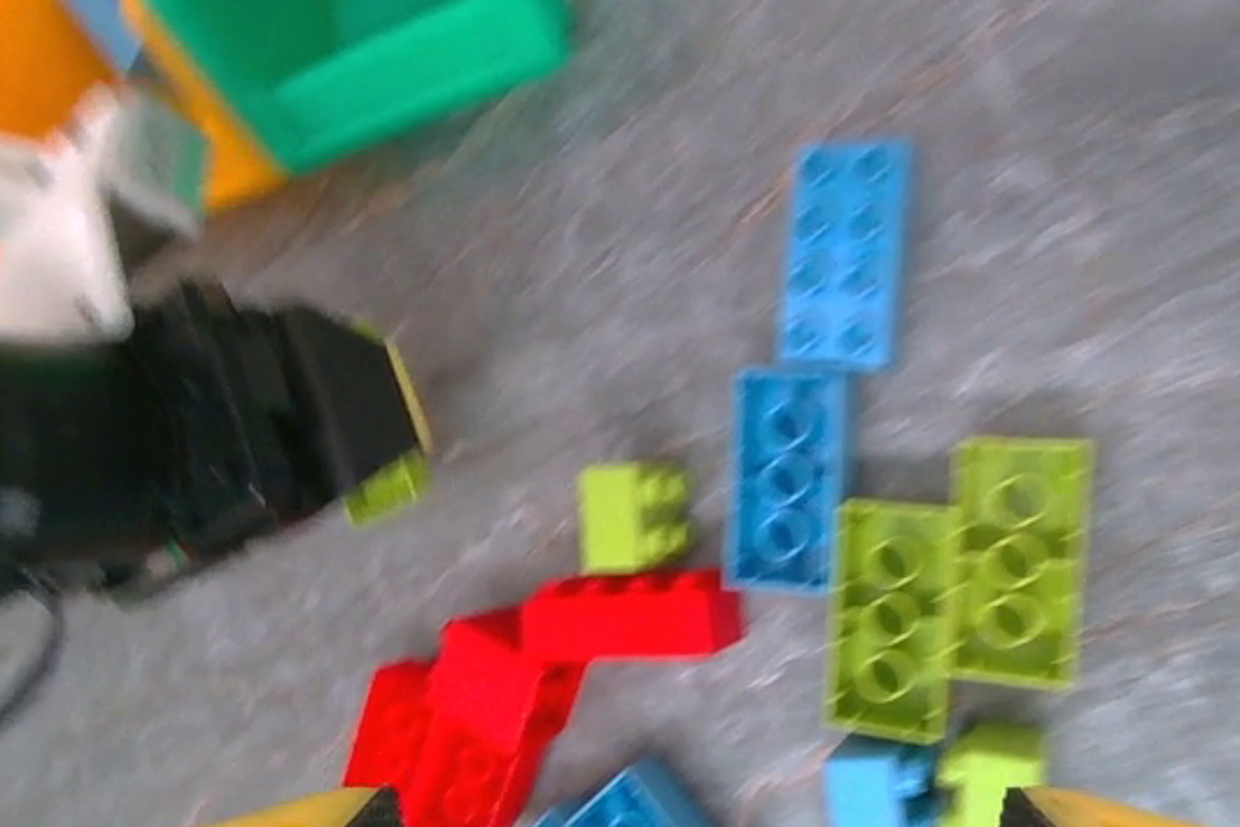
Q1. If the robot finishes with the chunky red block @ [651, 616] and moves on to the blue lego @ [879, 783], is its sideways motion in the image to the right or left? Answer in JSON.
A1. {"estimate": "right"}

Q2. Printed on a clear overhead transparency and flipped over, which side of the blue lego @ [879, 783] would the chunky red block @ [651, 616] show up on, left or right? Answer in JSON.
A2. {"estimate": "right"}

